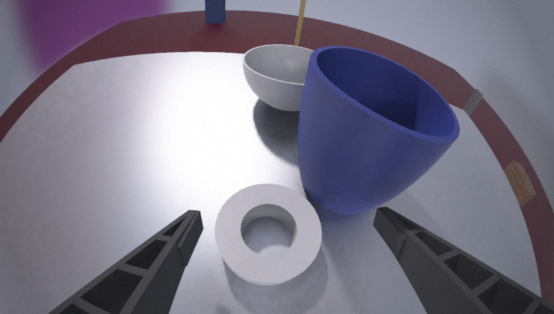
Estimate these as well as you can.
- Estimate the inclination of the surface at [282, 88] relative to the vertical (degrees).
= 4
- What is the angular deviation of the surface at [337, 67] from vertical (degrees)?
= 2
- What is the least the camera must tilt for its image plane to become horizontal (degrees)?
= 41
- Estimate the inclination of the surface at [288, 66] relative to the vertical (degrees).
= 29
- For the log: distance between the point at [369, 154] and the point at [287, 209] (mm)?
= 60
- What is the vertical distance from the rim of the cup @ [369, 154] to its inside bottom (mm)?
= 86
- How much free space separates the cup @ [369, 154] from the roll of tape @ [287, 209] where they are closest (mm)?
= 10
